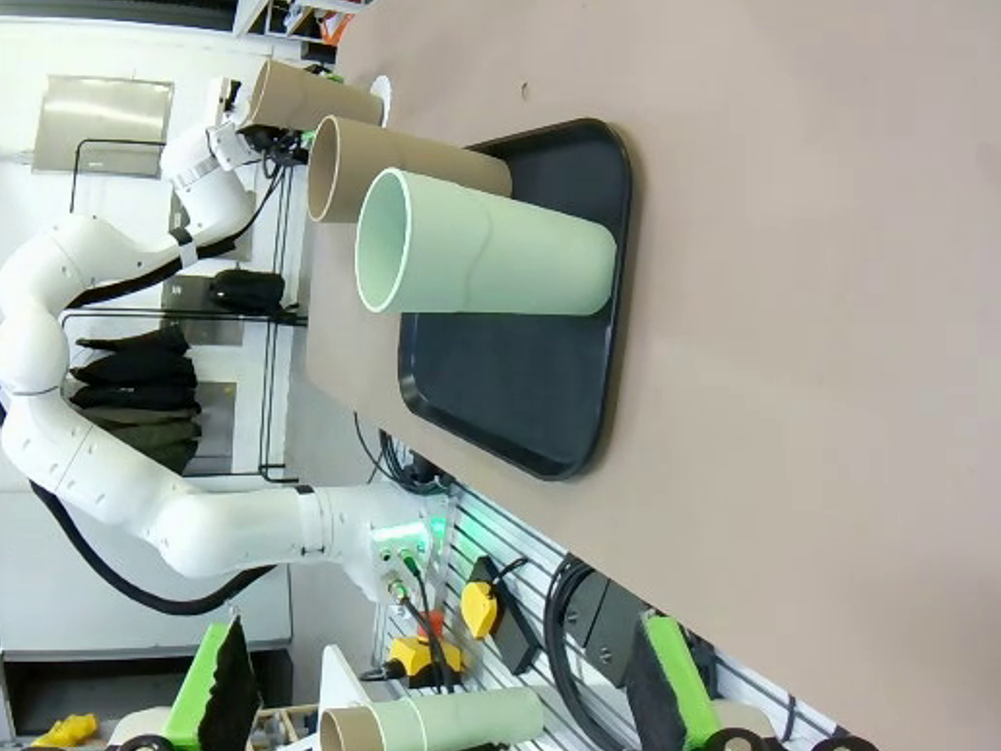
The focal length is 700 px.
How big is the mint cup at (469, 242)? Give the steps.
Physical size ≈ 17.1 cm
Opposite edges: (357, 240), (615, 245)
Size in the image = √((615 − 357)² + (245 − 240)²) = 258 px
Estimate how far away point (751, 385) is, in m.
0.35
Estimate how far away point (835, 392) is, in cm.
30.4
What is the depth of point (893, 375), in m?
0.27
